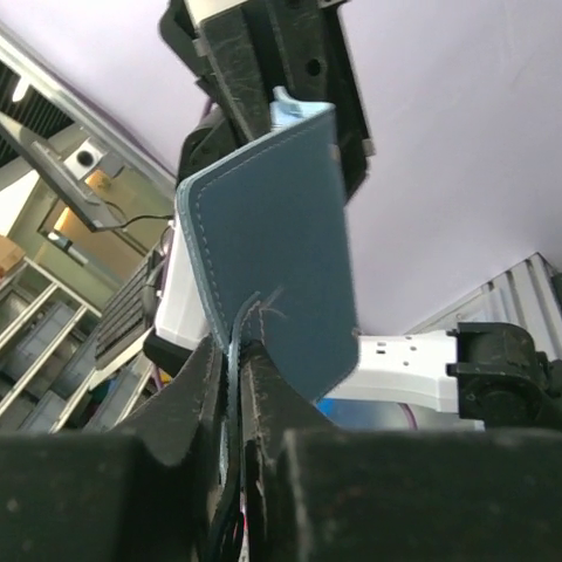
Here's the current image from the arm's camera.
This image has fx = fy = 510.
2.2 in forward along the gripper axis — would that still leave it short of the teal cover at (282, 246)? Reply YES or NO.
NO
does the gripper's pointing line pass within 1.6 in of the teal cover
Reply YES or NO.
YES
